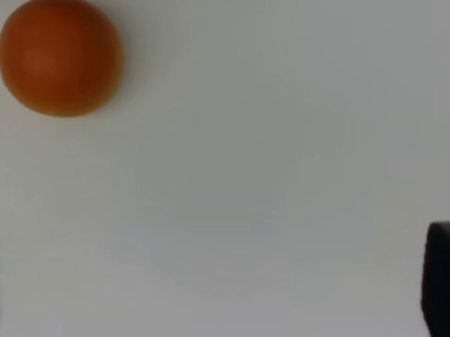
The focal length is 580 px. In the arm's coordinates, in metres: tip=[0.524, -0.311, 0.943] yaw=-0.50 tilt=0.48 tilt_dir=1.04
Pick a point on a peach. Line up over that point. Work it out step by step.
Peach: pixel (59, 55)
Going straight down, the gripper lands at: (191, 198)
Error right in the picture ~ -0.067 m
Error up in the picture ~ 0.076 m
Picture right, in the arm's axes = (cos(yaw), sin(yaw)) = (cos(-0.50), sin(-0.50)) = (0.878, -0.479)
Picture up, in the arm's axes = (-sin(yaw), cos(yaw)) = (0.479, 0.878)
Move = error right * picture right + error up * picture up = -0.067 * (0.878, -0.479) + 0.076 * (0.479, 0.878) = (-0.022, 0.099) m
Target = tip + move = (0.524, -0.311) + (-0.022, 0.099) = (0.502, -0.212) m
Distance to move = sqrt((-0.022)**2 + 0.099**2) = 0.101 m
Lined up before the move (within 0.02 m)? 0.101 >= 0.02, so no
